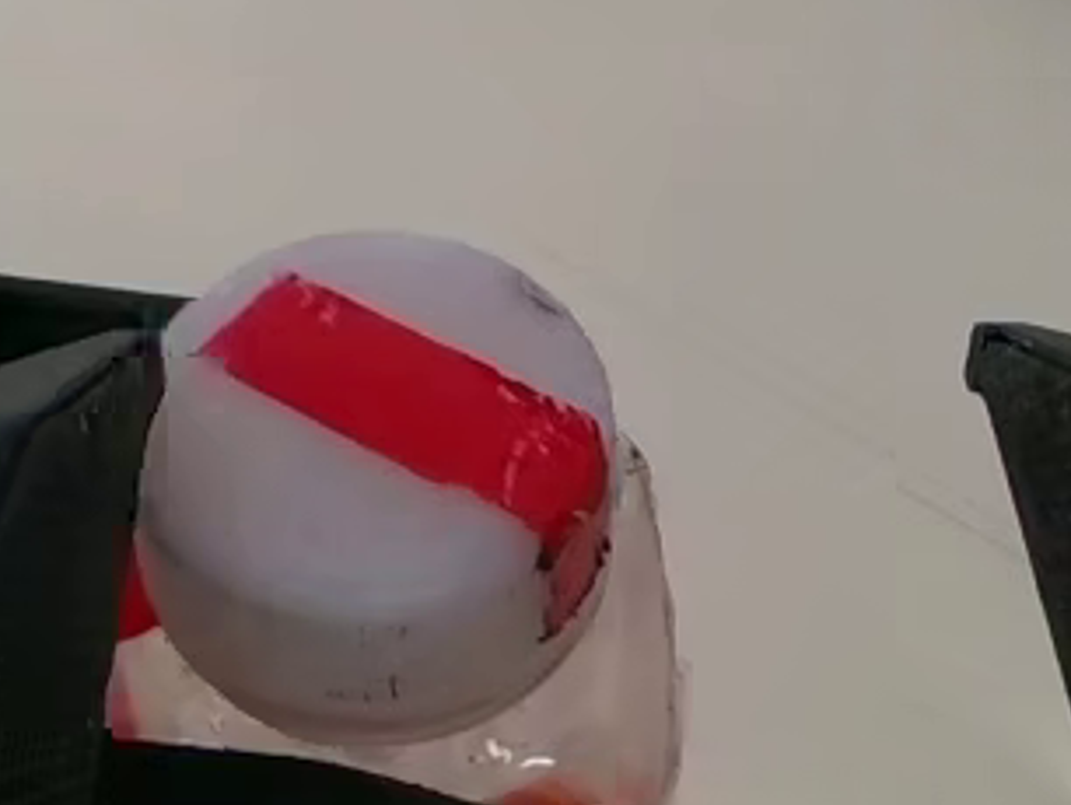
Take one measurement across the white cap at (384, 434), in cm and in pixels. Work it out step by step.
Real span ≈ 4.0 cm
Edge pixels: (344, 744), (411, 237)
Span in pixels = sqrt((411 - 344)^2 + (744 - 237)^2) = 511 px
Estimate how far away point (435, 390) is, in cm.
10.3
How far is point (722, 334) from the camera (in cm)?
35.1
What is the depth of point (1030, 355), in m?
0.094
